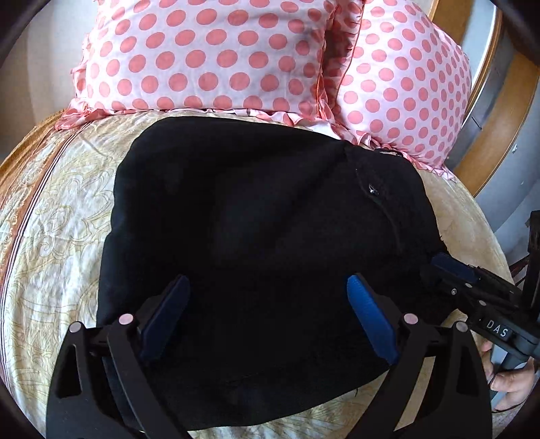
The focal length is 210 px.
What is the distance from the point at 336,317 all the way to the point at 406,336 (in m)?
0.060

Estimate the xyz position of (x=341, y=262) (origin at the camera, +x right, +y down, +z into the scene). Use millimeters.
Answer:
(49, 29, 135)

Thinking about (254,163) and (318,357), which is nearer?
(318,357)

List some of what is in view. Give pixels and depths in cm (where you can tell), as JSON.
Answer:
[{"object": "black pants", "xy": [257, 236], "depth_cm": 13.3}, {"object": "cream patterned bedspread", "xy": [57, 236]}, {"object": "wooden headboard", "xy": [503, 111]}]

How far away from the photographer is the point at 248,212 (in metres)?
0.140

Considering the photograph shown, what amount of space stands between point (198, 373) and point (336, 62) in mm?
491

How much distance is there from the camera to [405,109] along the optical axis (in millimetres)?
295

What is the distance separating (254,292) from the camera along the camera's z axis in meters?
0.115

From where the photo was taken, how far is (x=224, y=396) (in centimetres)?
7.7

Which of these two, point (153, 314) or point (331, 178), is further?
point (331, 178)

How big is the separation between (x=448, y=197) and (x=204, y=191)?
1.607 feet

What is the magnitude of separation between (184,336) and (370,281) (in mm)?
125

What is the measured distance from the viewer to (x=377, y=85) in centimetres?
28.6

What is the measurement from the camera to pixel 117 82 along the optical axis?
0.197 meters

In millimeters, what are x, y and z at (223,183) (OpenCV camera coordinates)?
(-32, -26, 143)

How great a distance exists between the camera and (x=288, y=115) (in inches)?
11.50

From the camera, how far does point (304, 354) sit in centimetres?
9.9

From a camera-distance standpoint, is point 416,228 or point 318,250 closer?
point 318,250
